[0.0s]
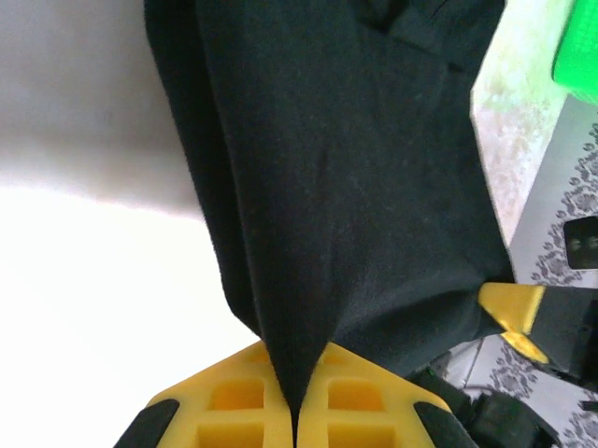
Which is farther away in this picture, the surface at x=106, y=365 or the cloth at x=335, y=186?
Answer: The cloth at x=335, y=186 sits farther back.
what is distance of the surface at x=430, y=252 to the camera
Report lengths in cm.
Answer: Depth: 24.4 centimeters.
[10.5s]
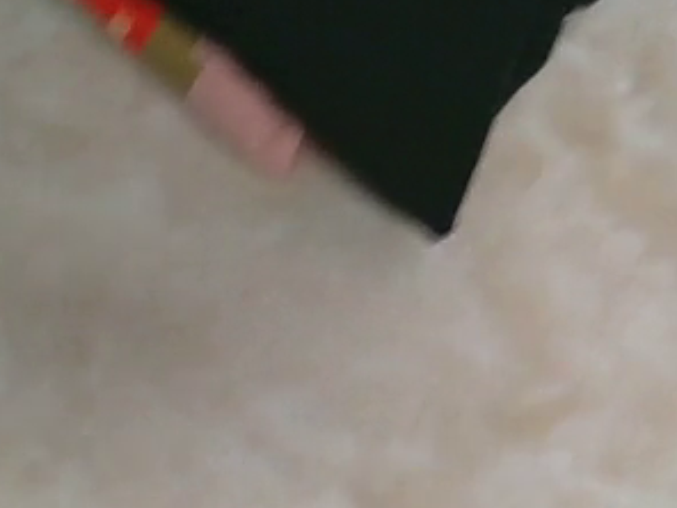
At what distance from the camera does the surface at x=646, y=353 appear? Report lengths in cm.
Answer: Close to 35.6 centimeters.
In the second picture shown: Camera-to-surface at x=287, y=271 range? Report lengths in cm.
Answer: 32.5 centimeters from the camera.
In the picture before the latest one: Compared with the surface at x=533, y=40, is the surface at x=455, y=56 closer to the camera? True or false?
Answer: true
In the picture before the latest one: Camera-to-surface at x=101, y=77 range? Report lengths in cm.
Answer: About 12.7 centimeters from the camera.
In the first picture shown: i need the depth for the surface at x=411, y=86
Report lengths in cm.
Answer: Close to 24.4 centimeters.
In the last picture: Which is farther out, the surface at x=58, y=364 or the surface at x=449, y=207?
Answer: Farther: the surface at x=449, y=207
